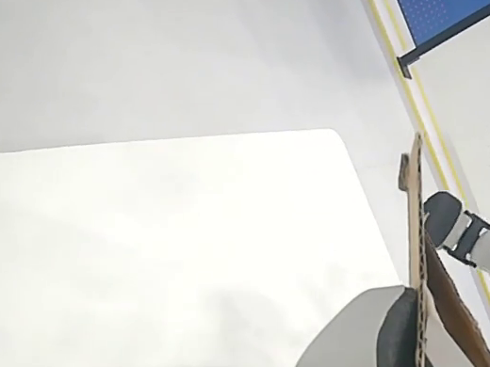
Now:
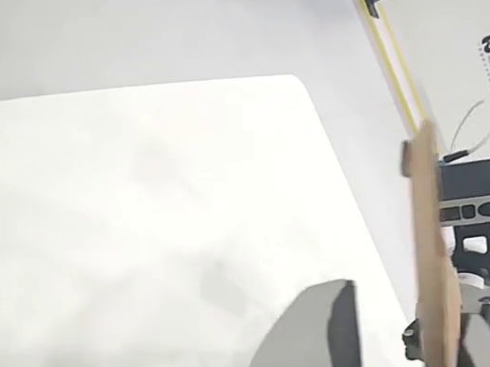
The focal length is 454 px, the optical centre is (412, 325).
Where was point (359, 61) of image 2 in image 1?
[392, 118]
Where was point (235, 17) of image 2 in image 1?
[279, 78]
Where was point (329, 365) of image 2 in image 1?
moved
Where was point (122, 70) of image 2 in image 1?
[176, 124]
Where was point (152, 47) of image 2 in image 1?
[203, 104]
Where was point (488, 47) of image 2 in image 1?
out of view
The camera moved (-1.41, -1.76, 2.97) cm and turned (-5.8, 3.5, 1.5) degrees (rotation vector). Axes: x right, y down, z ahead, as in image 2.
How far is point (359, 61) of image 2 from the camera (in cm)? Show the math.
Same point in image 1: (392, 118)
Lens distortion: too large to triangulate
Depth: about 244.1 cm
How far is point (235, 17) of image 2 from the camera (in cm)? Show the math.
Same point in image 1: (279, 78)
Lens distortion: too large to triangulate
Depth: about 156.0 cm
